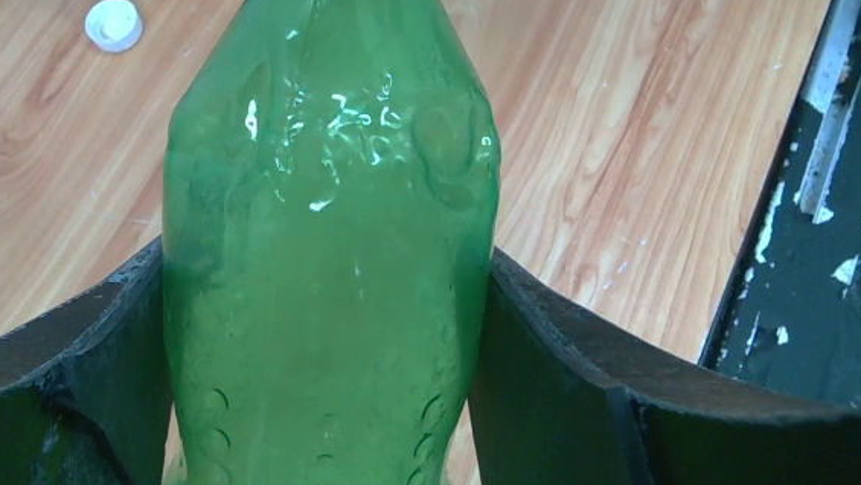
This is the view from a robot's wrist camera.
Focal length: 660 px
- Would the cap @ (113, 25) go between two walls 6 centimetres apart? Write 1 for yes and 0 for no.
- 1
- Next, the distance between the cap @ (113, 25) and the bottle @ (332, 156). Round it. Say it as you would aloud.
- thirty-one centimetres
